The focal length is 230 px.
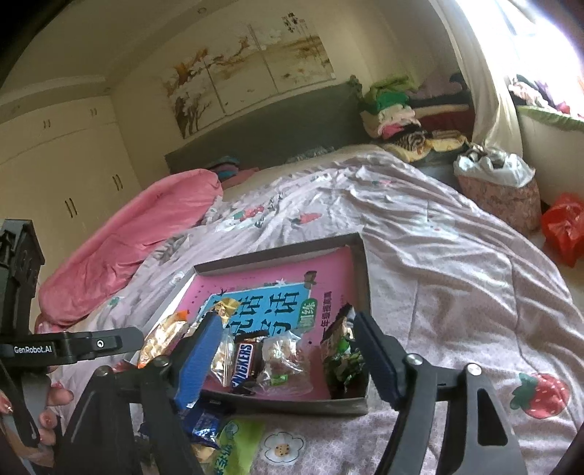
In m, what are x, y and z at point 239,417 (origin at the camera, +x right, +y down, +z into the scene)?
(-0.044, 0.143, 0.157)

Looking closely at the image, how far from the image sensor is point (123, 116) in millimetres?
2016

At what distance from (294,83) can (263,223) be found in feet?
6.488

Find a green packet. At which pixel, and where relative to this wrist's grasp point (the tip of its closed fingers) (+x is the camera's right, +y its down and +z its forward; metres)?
(341, 351), offset (0.036, 0.031, 0.017)

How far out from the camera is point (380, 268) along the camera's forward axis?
0.266m

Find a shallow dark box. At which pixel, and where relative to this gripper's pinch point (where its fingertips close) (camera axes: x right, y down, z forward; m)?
[359,270], offset (0.083, -0.018, 0.130)

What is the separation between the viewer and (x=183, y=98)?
189.8 cm

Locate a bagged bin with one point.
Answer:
[500,189]

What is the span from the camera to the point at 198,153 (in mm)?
2125

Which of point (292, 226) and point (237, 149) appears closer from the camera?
point (292, 226)

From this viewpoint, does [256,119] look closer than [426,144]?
No

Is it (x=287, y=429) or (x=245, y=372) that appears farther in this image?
(x=245, y=372)

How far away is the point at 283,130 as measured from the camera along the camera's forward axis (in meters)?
1.862

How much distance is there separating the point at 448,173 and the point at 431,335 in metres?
1.404

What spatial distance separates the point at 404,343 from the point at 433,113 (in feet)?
5.461

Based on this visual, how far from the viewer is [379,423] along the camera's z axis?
0.387 ft

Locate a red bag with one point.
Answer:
[562,226]

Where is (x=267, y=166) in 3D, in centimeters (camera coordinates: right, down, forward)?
(-21.5, -85.5, 204.0)

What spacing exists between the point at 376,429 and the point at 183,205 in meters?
0.985

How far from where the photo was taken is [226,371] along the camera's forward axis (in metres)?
0.180

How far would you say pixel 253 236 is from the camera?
51.2 centimetres
